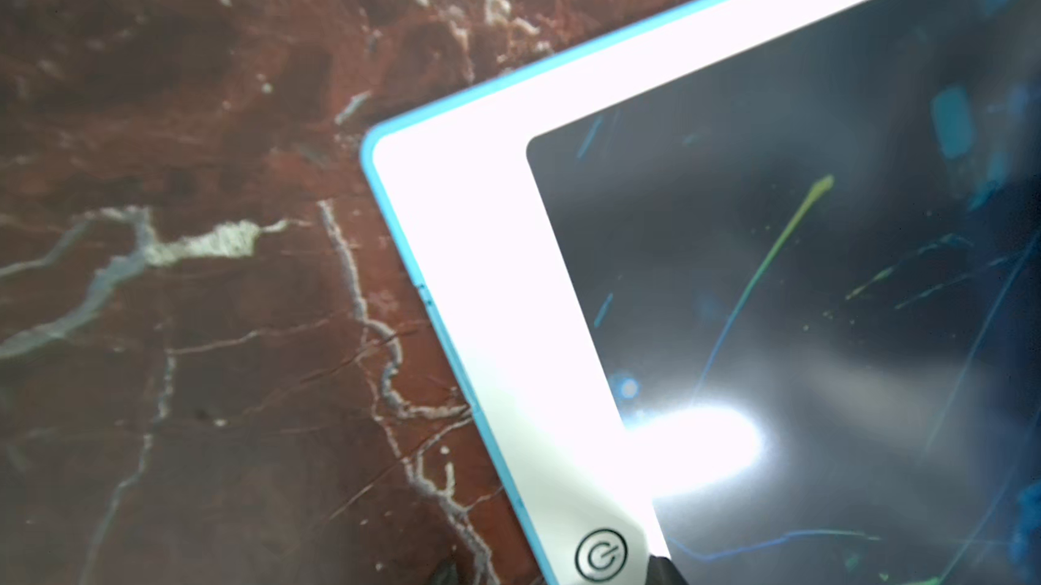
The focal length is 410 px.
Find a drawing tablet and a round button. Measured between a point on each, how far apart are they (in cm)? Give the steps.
Drawing tablet: pixel (728, 229), depth ≈ 9.2 cm
Round button: pixel (601, 553), depth ≈ 10.0 cm
Gap in the image plane ≈ 7.6 cm
Depth gap = 10.0 - 9.2 = 0.8 cm
Distance = sqrt(gap in the image plane^2 + depth gap^2) = sqrt(7.6^2 + 0.8^2) = 7.6 cm
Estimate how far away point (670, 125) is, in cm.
8.7
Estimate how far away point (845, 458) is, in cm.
10.6
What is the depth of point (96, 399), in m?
0.080
